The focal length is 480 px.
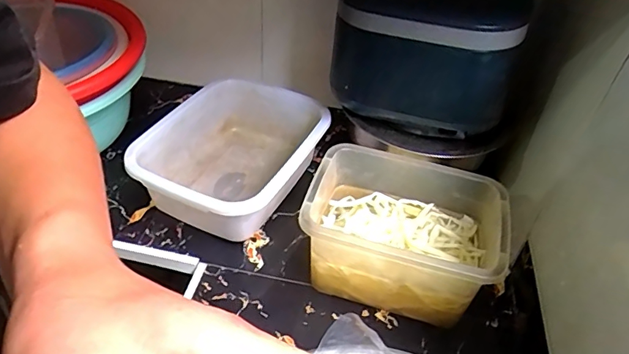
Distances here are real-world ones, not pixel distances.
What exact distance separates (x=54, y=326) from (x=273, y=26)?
955mm

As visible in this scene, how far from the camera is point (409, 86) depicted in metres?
0.637

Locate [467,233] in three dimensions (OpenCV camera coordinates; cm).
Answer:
(20.9, 7.7, 65.2)

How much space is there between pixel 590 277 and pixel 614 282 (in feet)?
0.086

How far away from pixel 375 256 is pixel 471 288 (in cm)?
11.7

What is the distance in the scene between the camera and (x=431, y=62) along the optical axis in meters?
0.595

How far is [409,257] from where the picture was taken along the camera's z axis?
0.553m

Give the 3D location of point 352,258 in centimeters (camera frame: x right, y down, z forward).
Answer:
(4.7, 10.3, 59.7)

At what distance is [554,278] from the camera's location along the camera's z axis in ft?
1.818

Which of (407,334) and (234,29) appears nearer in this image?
(407,334)

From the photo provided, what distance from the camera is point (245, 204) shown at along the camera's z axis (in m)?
0.661

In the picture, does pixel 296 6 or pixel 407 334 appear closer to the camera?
pixel 407 334

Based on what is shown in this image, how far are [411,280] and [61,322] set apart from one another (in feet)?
1.569

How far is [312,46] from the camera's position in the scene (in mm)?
999

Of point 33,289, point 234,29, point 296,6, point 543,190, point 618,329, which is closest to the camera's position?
point 33,289

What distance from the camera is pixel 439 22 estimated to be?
0.542 meters

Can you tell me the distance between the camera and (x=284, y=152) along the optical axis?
2.920 ft

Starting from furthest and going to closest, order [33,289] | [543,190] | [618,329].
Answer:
[543,190], [618,329], [33,289]

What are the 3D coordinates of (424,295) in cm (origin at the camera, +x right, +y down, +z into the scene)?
(13.9, 15.0, 60.0)

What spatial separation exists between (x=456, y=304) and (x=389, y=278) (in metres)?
0.090

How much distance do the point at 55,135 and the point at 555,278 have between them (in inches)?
20.85

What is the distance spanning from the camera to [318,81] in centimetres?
105.0
